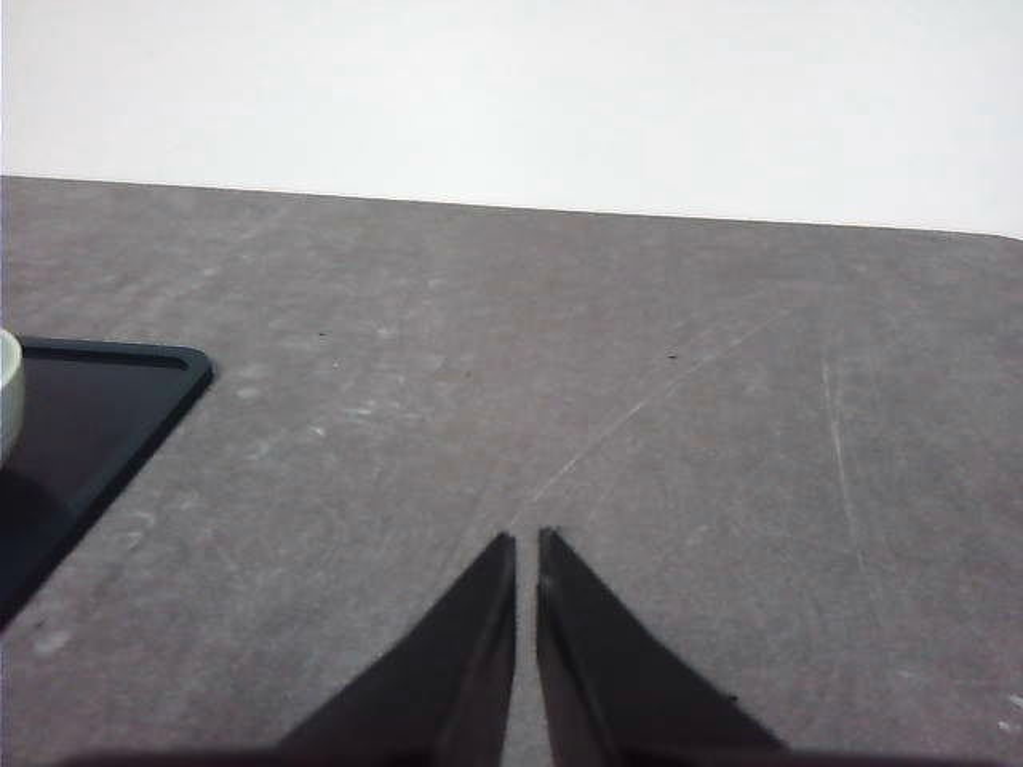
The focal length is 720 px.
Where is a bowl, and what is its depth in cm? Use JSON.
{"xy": [11, 374], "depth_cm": 29.1}
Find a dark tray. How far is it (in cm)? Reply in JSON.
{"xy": [104, 403], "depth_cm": 38.0}
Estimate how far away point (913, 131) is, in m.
0.655
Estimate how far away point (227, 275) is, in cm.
53.8
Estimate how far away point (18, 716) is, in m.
0.231
